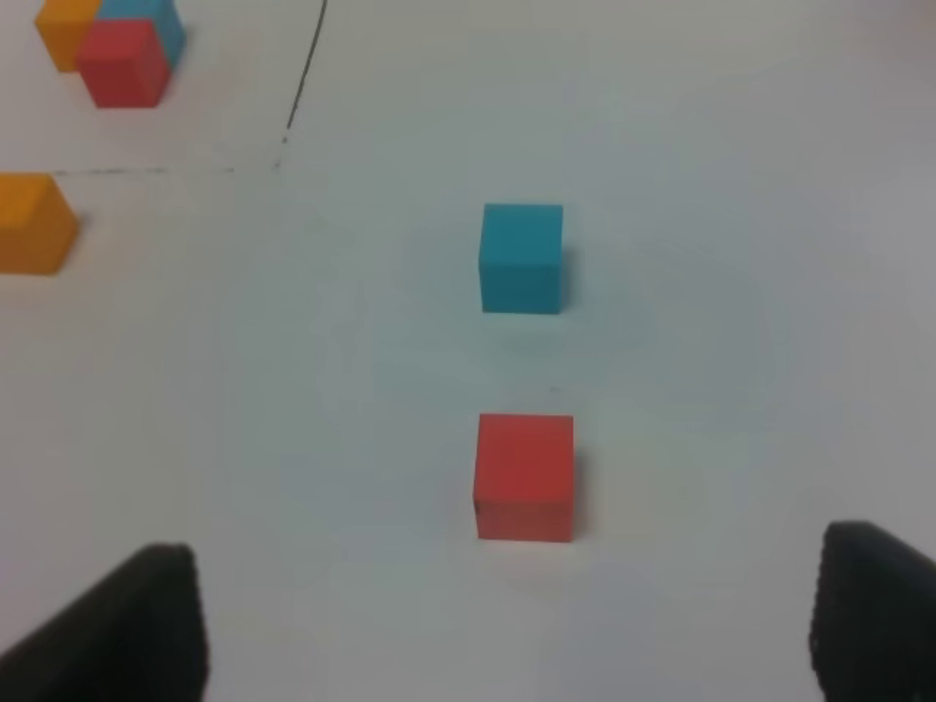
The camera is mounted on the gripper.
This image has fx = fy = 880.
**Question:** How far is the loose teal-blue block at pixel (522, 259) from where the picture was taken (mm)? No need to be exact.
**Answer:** 429

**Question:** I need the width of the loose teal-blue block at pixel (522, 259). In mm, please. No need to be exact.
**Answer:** 41

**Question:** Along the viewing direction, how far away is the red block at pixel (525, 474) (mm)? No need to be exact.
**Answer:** 357

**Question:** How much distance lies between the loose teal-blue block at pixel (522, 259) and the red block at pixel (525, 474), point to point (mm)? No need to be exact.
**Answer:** 119

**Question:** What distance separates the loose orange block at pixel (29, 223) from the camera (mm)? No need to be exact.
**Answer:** 472

